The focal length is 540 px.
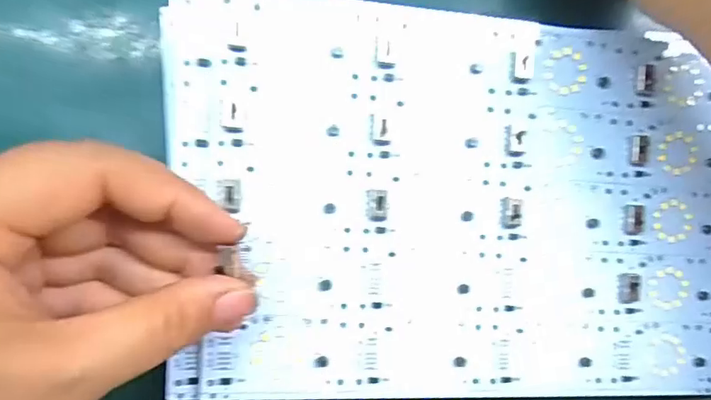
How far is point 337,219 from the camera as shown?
22.6cm

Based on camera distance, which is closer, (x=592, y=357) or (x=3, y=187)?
(x=3, y=187)

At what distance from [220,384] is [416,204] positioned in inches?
4.31

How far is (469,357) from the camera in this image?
0.228 m

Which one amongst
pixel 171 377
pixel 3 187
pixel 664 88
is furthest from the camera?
pixel 664 88

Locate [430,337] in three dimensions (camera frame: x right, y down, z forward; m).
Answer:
(0.033, 0.060, 0.227)

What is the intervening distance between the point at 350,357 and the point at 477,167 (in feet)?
0.325

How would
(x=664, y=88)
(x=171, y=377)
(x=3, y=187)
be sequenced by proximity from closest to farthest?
(x=3, y=187)
(x=171, y=377)
(x=664, y=88)

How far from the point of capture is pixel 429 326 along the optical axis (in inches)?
8.95

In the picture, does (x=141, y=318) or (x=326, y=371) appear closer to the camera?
(x=141, y=318)

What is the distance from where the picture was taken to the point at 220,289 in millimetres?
168

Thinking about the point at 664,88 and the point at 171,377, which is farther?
the point at 664,88

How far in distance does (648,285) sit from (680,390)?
0.180 ft

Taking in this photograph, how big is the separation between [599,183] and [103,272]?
20.6 centimetres

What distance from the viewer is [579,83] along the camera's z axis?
0.785ft

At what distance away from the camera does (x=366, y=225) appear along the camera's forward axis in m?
0.226

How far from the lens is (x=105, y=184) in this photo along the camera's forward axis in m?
0.149

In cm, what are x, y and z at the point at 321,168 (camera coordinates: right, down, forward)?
(-1.3, -1.3, 22.6)

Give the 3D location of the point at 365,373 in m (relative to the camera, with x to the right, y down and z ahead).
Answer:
(0.005, 0.074, 0.223)

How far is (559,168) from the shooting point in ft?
0.776

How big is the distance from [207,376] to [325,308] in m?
0.054

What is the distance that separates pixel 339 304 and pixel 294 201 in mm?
47

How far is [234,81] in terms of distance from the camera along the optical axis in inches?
8.74
